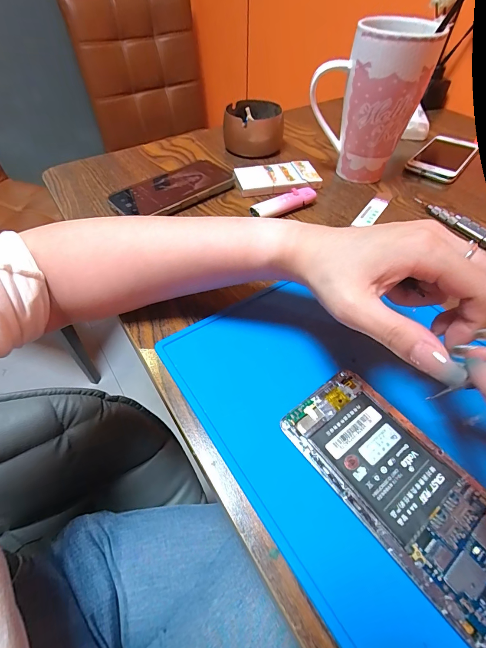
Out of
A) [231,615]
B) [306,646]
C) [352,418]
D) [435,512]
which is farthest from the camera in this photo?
[231,615]

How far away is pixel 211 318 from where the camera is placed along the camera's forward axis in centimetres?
27.4

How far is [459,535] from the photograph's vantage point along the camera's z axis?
0.569 feet

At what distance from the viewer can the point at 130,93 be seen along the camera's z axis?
1131mm

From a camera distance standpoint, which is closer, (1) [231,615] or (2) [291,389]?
(2) [291,389]

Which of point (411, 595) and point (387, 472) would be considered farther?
point (387, 472)

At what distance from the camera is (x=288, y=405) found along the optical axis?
22.3 cm

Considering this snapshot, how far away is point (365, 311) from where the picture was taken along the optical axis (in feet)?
0.566

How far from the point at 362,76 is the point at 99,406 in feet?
1.720

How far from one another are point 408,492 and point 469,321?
4.14 inches

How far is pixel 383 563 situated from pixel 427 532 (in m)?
0.030

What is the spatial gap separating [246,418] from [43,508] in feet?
1.336

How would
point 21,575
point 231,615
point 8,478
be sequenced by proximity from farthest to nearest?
point 8,478, point 21,575, point 231,615

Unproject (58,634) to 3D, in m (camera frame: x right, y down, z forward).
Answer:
(-0.155, 0.260, 0.268)

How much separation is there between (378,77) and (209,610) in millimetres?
533

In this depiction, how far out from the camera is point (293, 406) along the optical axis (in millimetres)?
223

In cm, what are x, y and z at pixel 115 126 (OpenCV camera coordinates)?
(-50.3, -77.8, 126.0)

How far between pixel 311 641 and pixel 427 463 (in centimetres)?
11.5

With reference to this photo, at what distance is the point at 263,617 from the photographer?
0.257 m

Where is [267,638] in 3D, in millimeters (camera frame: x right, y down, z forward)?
(19, 245, 250)

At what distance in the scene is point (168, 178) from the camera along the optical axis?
16.05 inches

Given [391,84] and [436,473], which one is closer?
[436,473]

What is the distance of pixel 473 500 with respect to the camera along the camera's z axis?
184 mm
